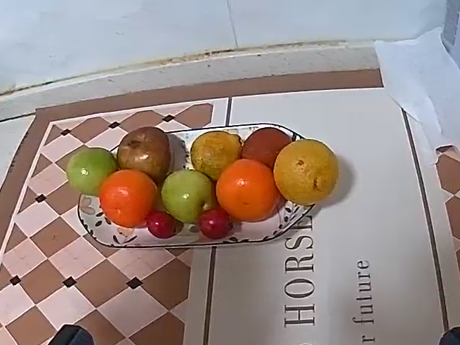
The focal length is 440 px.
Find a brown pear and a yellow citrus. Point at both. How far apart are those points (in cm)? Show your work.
Brown pear: pixel (143, 152), depth ≈ 45.8 cm
Yellow citrus: pixel (305, 171), depth ≈ 38.8 cm
Difference across the image ≈ 17.0 cm
Depth difference = 45.8 - 38.8 = 7.0 cm
Straight-line distance = √(difference across the image² + depth difference²) = √(17.0² + 7.0²) = 18.4 cm
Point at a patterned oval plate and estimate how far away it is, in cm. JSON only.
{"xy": [261, 233], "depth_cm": 43.2}
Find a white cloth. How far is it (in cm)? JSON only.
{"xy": [437, 96], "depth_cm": 48.6}
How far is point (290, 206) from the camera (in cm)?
45.6
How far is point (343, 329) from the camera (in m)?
0.385
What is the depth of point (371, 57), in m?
0.560
